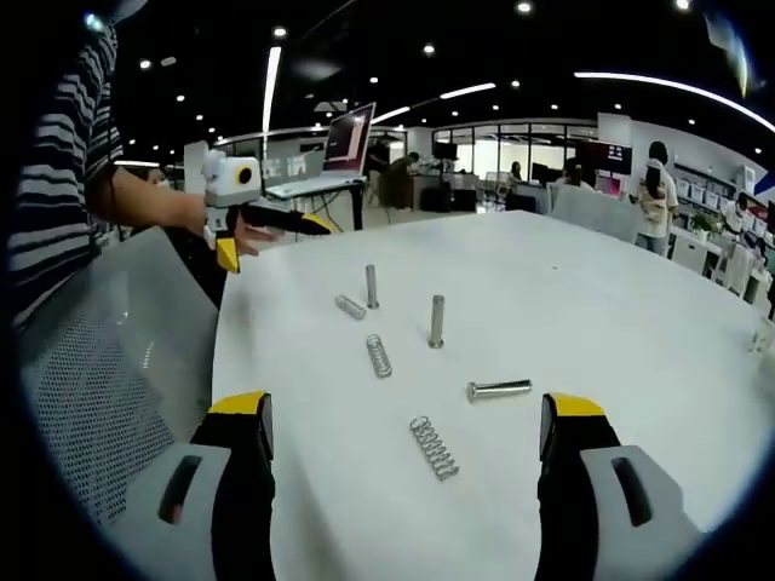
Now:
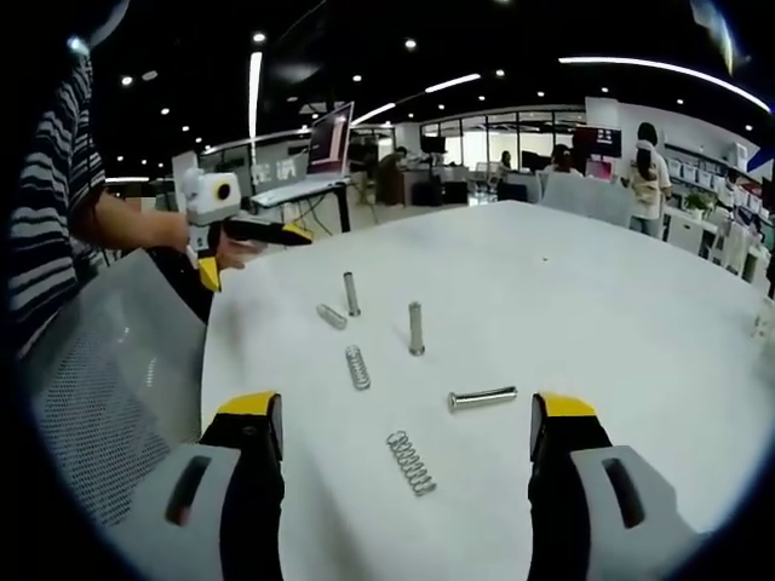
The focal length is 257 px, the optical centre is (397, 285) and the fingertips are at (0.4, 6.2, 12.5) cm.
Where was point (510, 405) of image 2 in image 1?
[526, 398]
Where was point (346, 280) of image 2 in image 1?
[368, 272]
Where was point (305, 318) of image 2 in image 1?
[324, 308]
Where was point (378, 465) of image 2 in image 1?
[400, 449]
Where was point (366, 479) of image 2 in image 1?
[388, 463]
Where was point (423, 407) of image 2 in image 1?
[442, 397]
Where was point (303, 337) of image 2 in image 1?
[321, 325]
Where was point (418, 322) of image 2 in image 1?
[440, 315]
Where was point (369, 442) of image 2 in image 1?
[391, 427]
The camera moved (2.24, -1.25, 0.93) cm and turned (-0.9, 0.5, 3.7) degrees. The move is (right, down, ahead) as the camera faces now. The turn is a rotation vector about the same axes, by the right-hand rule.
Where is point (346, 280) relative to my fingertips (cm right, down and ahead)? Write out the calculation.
Match in image 1: (368, 272)
Lens distortion: small
Corrected for the turn = (368, 272) rotated by (0.9, -0.5, -3.7) degrees = (365, 270)
Parallax in x = 365 - 346 = 19 px
Pixels from centre = 365 - 397 = -32 px
Depth = (focal length × move right - pixels from centre × move ahead) / parallax = (257 × 2.24 - (-32) × 0.93) / 19 = (575.68 - (-29.76)) / 19 = 605.44 / 19 = 31.9 cm
Right of the camera = (x - centre x) × depth / focal length = (346 - 397) × 31.9 / 257 = -6.3 cm
Down from the camera = (y - centre y) × depth / focal length = (280 - 285) × 31.9 / 257 = -0.6 cm
From the fingertips = (right, down, depth) - fingertips = (-6.3, -0.6, 31.9) - (0.4, 6.2, 12.5) = (-6.7, -6.8, 19.4) cm
If I closed now, would that point be between the fingertips? no
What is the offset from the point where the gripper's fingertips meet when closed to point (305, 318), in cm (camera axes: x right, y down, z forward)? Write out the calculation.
Match in image 1: (324, 308)
Lens distortion: too large to triangulate
Depth by eye ≈ 33.8 cm
Right of the camera ≈ -12.7 cm
Down from the camera ≈ 4.6 cm
From the fingertips = (right, down, depth) - fingertips = (-12.7, 4.6, 33.8) - (0.4, 6.2, 12.5) = (-13.1, -1.6, 21.3) cm
If I closed now, would that point be between the fingertips? no
